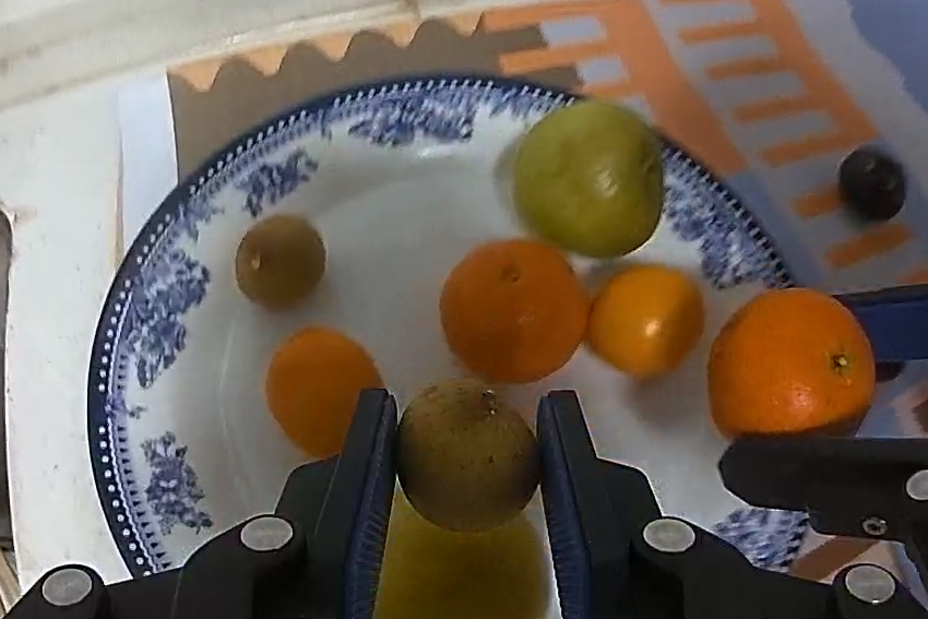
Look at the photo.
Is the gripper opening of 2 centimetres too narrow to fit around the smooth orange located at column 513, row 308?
Yep.
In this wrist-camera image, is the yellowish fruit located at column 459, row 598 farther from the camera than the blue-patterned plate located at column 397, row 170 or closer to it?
Closer.
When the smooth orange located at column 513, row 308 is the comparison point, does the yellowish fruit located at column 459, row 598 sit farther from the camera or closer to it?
Closer.
